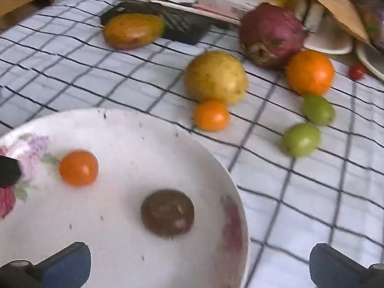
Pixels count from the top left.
Width across the dark brown fruit near (167, 212), please. 1.4 inches
Could you check which is nearer to the camera, the white flowered plate near (125, 282) or the small orange fruit near (77, 168)? The white flowered plate
What's farther from the viewpoint: the yellow fruit near (215, 77) or the dark red round fruit near (271, 35)? The dark red round fruit
How far off is the mango near (133, 30) from whoever took this picture? 14.1 inches
